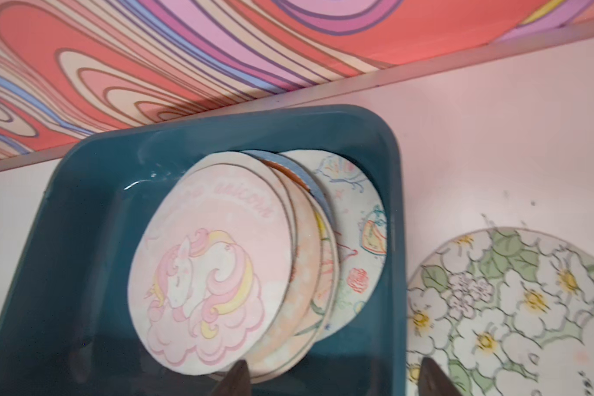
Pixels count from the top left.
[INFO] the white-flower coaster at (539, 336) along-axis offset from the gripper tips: 9.5 centimeters.
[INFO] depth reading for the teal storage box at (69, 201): 30.6 centimeters.
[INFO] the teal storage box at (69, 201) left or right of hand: Left.
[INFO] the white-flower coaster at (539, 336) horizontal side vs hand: Right.
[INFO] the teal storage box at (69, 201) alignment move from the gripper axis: Left 28.3 centimeters; down 4.2 centimeters.
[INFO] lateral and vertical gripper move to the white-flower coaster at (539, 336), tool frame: Right 15.1 centimeters; down 9.1 centimeters.
